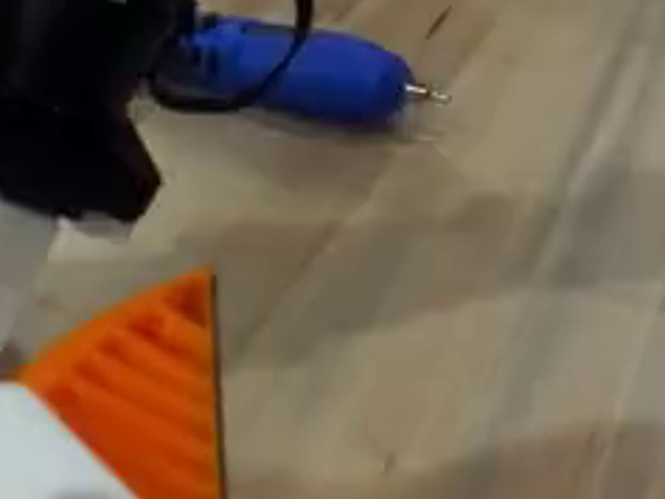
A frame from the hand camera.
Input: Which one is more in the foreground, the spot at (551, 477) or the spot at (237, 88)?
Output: spot at (551, 477)
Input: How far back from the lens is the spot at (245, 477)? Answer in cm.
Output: 36.9
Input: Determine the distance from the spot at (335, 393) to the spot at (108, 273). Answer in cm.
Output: 12.4
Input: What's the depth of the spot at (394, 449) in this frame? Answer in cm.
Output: 38.7
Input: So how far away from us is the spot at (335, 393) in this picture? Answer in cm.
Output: 40.7
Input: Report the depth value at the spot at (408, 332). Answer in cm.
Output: 44.1
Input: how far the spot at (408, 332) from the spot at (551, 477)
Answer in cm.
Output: 8.9
